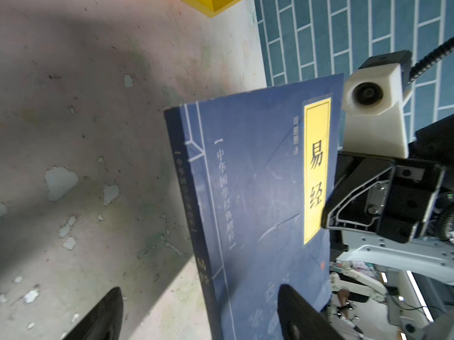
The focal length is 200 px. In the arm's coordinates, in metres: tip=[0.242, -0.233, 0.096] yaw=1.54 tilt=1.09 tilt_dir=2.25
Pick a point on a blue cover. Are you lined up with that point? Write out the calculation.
Blue cover: pixel (239, 166)
Going straight down, the gripper lands at: (198, 295)
Error right in the picture ~ -0.003 m
Error up in the picture ~ 0.055 m
Picture right, in the arm's axes = (cos(yaw), sin(yaw)) = (cos(1.54), sin(1.54)) = (0.031, 1.000)
Picture up, in the arm's axes = (-sin(yaw), cos(yaw)) = (-1.000, 0.031)
Move = error right * picture right + error up * picture up = -0.003 * (0.031, 1.000) + 0.055 * (-1.000, 0.031) = (-0.055, -0.001) m
Target = tip + move = (0.242, -0.233) + (-0.055, -0.001) = (0.187, -0.234) m
Length of the move = sqrt((-0.055)**2 + (-0.001)**2) = 0.055 m
Lined up (within 0.02 m)? 0.055 >= 0.02, so no
